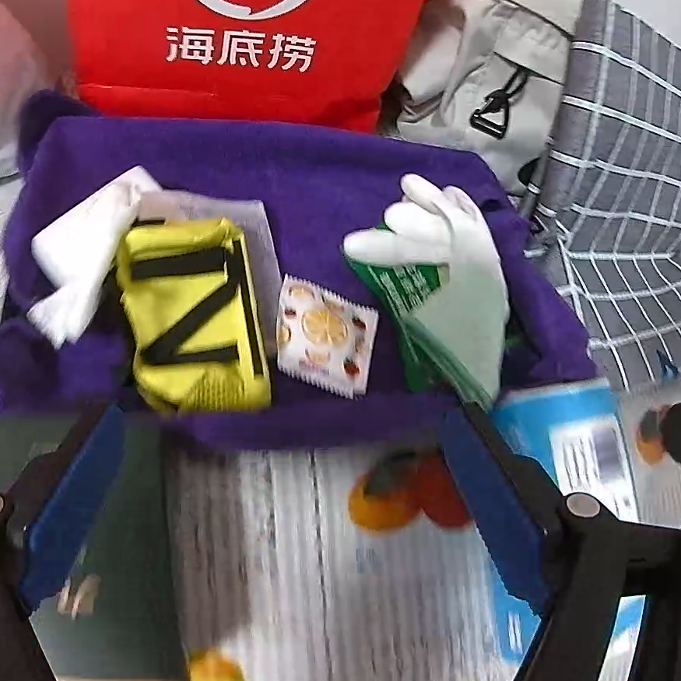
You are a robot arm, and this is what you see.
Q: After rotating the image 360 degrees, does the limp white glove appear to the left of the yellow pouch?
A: No
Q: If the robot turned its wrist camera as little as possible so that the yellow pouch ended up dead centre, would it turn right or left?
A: Left
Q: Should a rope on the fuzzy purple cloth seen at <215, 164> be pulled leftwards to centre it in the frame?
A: No
